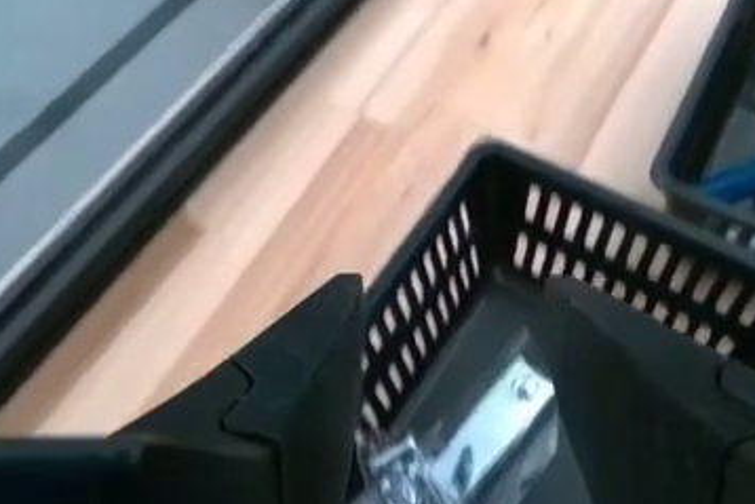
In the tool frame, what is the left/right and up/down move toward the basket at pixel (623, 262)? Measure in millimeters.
60 to the right, 37 down
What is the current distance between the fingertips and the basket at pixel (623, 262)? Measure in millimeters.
118
